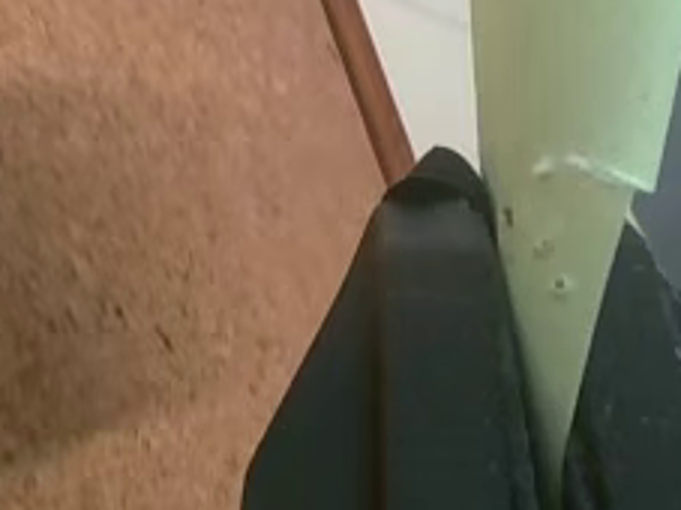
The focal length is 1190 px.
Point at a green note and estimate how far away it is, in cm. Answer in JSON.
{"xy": [583, 16], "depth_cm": 7.5}
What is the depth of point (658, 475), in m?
0.062
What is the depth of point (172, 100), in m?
0.213
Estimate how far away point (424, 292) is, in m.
0.071
